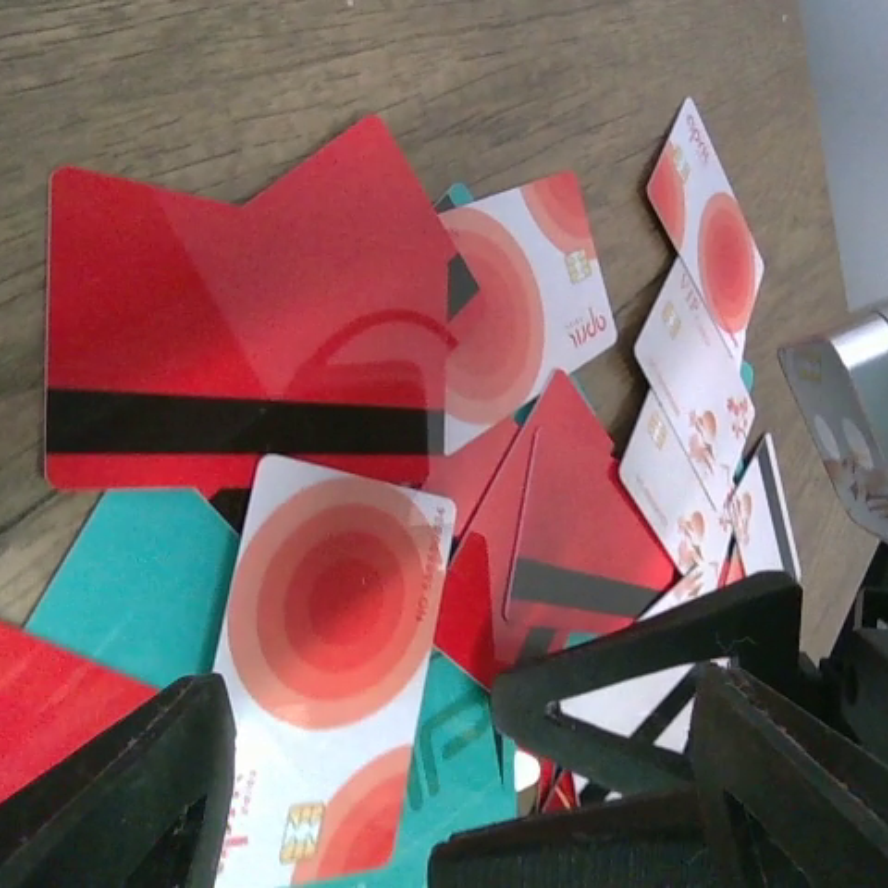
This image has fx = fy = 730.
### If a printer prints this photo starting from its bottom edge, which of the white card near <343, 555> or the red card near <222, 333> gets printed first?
the white card

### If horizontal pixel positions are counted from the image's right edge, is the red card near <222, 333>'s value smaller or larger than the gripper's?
larger

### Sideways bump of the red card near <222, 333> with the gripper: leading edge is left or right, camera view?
left

